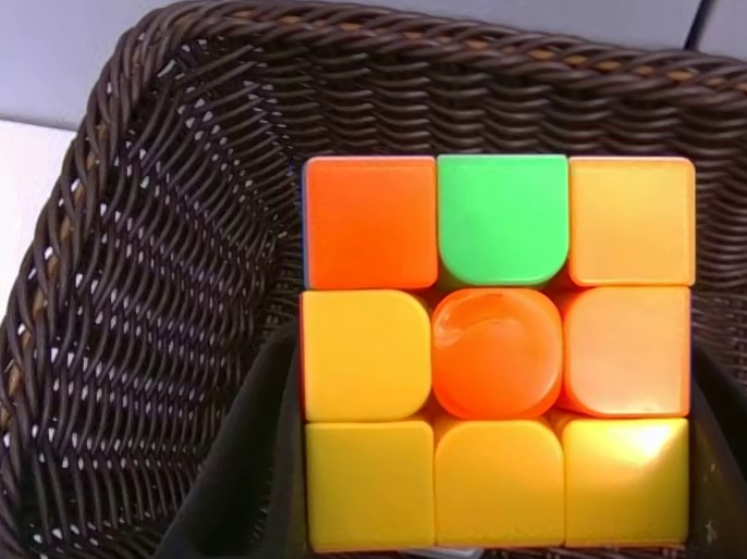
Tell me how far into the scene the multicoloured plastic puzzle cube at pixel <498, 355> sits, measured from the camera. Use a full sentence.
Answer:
Measured from the camera, the multicoloured plastic puzzle cube at pixel <498, 355> is 11.0 centimeters away.
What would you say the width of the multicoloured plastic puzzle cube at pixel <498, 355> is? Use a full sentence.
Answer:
The real width of the multicoloured plastic puzzle cube at pixel <498, 355> is roughly 6.1 centimeters.
